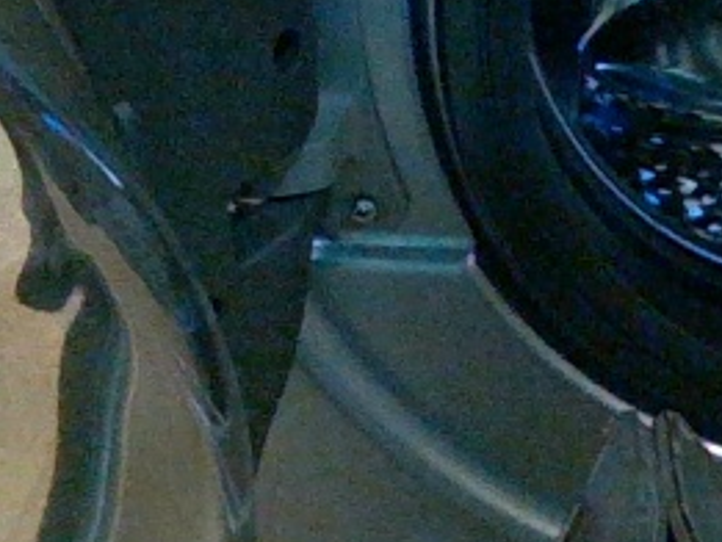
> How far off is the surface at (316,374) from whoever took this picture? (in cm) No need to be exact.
approximately 39 centimeters
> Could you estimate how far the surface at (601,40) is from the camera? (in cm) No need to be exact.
approximately 78 centimeters
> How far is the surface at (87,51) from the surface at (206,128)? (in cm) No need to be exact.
approximately 5 centimeters
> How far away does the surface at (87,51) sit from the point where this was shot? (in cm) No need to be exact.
approximately 22 centimeters
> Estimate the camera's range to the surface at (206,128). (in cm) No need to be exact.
approximately 27 centimeters
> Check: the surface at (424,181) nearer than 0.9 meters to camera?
yes
